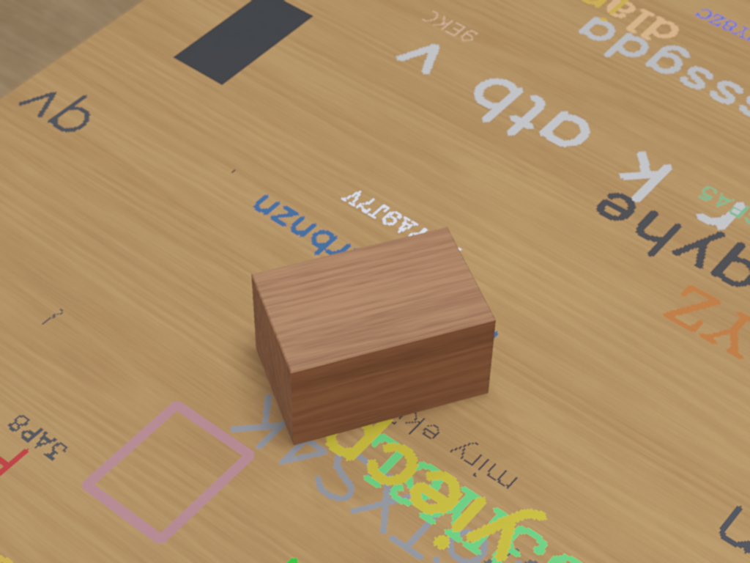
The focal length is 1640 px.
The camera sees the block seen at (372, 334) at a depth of 38 cm.
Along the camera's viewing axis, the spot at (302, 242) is 44 cm out.
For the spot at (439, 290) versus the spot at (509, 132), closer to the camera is the spot at (439, 290).
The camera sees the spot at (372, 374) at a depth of 39 cm.
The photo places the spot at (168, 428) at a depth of 40 cm.
